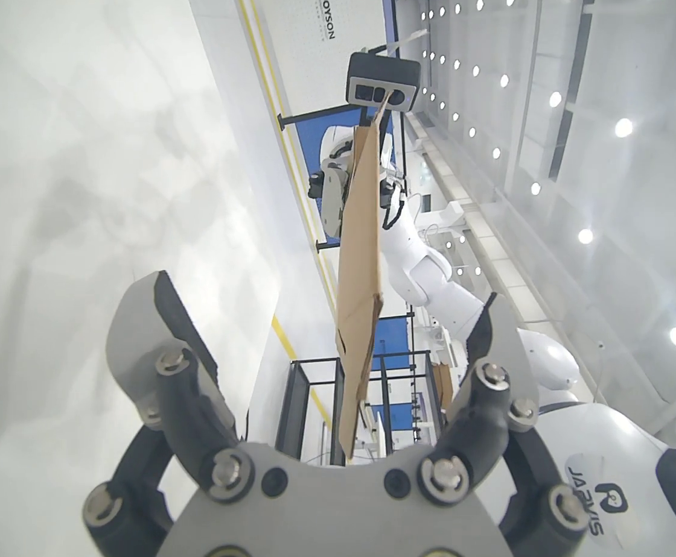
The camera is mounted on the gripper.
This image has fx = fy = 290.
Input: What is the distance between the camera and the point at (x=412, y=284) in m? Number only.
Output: 0.520
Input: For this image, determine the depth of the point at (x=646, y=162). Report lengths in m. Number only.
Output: 2.863
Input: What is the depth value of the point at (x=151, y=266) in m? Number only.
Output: 0.297
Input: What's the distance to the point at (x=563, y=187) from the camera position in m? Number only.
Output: 3.935
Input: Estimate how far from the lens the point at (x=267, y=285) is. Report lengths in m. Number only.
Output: 0.615
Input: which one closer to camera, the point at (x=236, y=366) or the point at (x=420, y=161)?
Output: point at (x=236, y=366)
